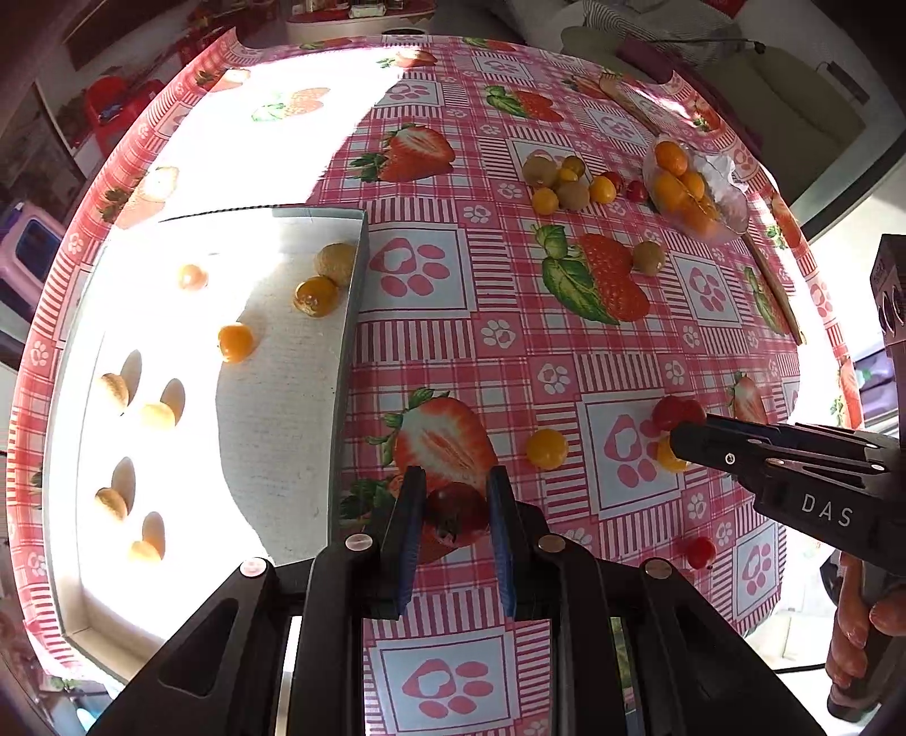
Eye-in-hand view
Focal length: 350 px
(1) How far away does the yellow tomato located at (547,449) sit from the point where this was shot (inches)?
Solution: Roughly 7 in from the viewpoint.
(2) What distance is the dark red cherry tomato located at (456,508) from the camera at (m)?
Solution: It's 0.16 m away.
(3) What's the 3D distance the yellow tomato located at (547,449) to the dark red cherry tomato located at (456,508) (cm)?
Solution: Estimated: 5 cm.
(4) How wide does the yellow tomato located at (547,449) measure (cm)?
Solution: It's about 2 cm across.
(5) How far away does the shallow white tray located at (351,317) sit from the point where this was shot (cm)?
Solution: It's 16 cm away.
